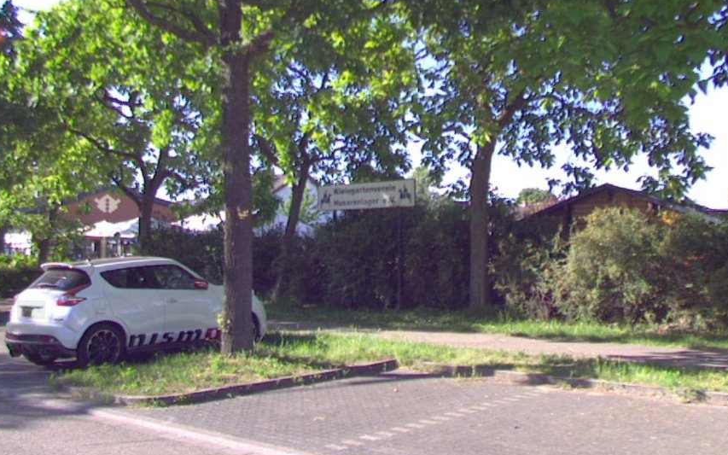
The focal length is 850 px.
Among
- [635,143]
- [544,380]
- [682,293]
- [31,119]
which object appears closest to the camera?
[544,380]

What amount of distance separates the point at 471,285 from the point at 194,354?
8075 millimetres

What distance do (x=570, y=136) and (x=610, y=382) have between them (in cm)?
1348

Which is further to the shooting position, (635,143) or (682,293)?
(635,143)

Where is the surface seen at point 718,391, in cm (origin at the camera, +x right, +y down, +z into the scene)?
(376, 169, 904)

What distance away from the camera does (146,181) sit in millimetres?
28627

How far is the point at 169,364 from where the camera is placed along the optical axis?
10906 mm

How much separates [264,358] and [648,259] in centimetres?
806

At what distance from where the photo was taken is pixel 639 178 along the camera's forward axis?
18.8 m

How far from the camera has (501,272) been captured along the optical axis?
1775 cm

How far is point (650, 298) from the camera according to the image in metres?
16.0

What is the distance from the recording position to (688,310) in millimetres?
15180

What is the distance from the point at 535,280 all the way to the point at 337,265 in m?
4.62

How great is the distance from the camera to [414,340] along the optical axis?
1476 cm

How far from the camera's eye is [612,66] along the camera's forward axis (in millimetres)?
10998

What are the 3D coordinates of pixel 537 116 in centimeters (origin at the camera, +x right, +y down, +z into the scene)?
(458, -284, 2246)

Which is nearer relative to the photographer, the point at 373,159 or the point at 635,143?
the point at 635,143

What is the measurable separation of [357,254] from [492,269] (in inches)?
137

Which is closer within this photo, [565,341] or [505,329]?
[565,341]

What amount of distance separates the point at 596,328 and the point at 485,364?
14.4ft

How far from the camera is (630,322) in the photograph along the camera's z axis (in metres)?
15.7

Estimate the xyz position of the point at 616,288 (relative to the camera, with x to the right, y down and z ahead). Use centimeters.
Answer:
(487, 116, 1641)

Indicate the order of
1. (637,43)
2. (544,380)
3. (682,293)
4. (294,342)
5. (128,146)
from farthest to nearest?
1. (128,146)
2. (682,293)
3. (294,342)
4. (637,43)
5. (544,380)
